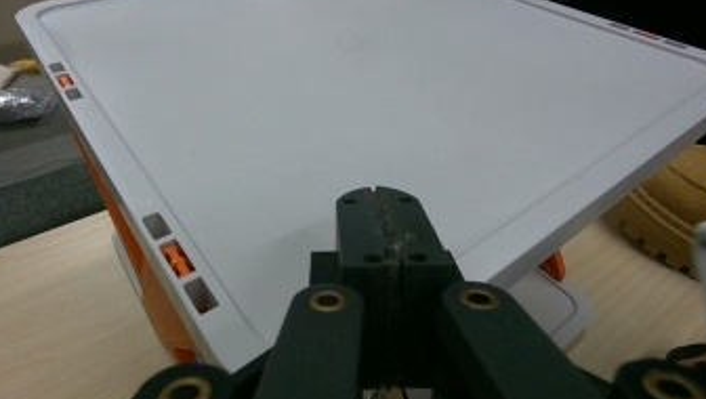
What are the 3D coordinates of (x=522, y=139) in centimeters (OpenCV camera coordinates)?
(5.7, -2.0, 15.5)

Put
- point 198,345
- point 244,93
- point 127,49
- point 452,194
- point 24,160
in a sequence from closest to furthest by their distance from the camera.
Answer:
1. point 198,345
2. point 452,194
3. point 244,93
4. point 127,49
5. point 24,160

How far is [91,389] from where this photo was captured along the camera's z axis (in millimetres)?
252

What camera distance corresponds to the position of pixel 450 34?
8.71 inches

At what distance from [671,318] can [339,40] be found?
0.288 m

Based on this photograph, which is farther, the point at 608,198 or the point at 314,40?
the point at 314,40

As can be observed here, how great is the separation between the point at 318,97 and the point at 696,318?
12.10 inches

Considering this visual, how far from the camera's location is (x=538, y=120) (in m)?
0.164

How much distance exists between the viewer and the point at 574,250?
0.354 metres

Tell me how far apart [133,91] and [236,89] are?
0.038 metres

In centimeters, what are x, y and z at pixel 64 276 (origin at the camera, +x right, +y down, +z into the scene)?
(-20.1, 5.3, 31.0)

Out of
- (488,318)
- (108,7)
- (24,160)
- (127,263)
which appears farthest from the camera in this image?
(24,160)

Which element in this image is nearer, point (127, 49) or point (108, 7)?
point (127, 49)

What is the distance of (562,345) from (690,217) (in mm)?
140

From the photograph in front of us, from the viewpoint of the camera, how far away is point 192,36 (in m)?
0.209

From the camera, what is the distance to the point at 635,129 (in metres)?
0.161

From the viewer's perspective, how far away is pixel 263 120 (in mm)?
158

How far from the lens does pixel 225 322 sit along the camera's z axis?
0.268 ft

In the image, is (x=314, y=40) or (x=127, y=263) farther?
(x=127, y=263)

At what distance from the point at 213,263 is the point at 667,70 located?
0.663 ft

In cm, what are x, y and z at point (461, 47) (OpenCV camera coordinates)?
(5.0, -7.0, 21.1)

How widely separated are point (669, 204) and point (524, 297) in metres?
0.131

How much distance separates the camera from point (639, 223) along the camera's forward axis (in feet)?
1.133
